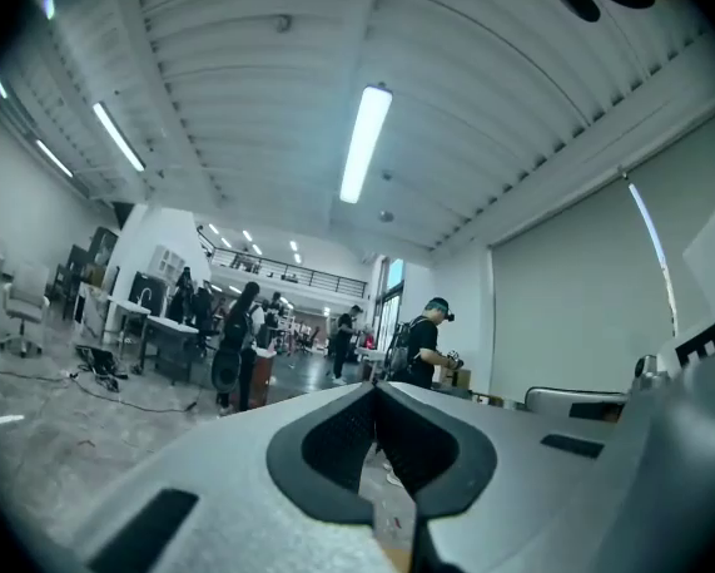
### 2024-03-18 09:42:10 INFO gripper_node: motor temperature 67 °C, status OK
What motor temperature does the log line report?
67 °C

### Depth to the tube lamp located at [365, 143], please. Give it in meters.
1.23

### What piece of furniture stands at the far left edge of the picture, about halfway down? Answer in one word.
Chair

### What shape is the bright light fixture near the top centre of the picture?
It is a long, narrow rectangle.

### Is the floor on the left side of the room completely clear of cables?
No, there are dark cables lying across the floor there.

